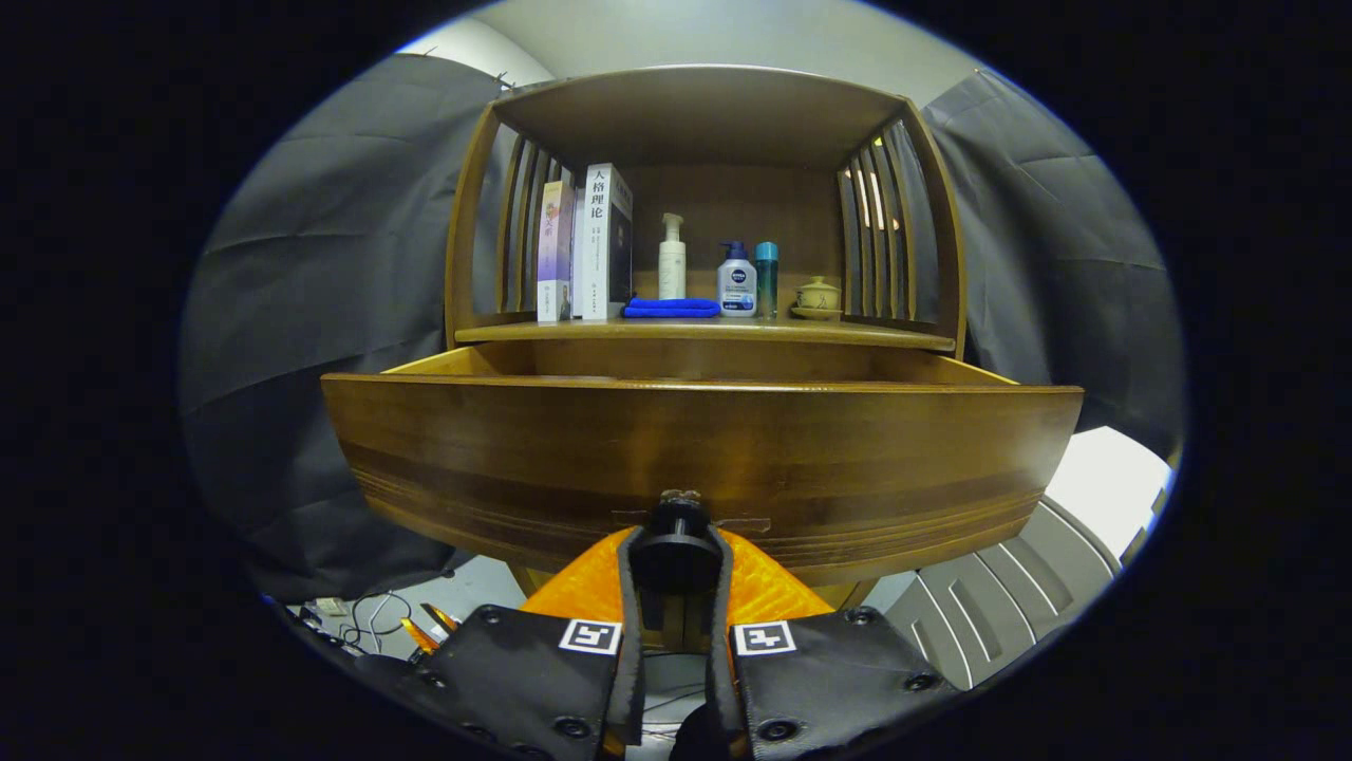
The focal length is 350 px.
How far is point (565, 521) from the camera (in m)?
0.15
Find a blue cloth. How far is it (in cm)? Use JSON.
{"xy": [645, 308], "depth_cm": 46.0}
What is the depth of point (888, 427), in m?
0.13
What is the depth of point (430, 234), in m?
0.65
